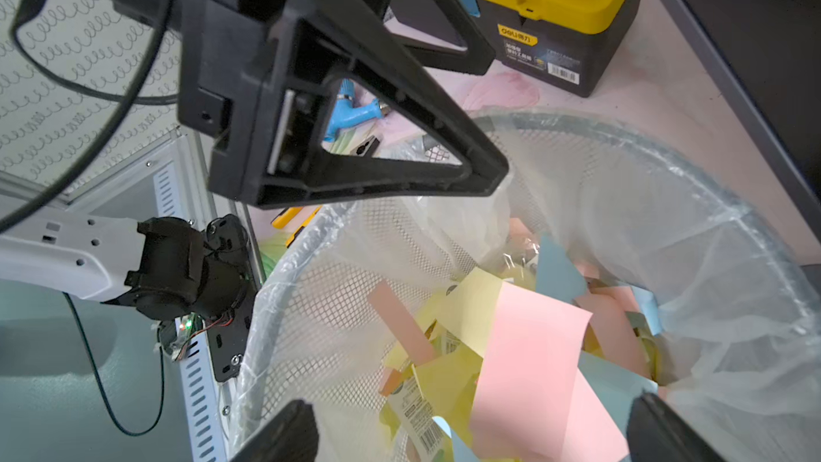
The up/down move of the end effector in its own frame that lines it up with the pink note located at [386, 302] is 8 cm down.
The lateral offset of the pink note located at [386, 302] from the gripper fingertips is 5 cm left.
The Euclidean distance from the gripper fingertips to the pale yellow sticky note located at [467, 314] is 19 cm.
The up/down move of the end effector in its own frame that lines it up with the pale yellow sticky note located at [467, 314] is 11 cm down.
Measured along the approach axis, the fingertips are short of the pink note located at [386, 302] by 13 cm.
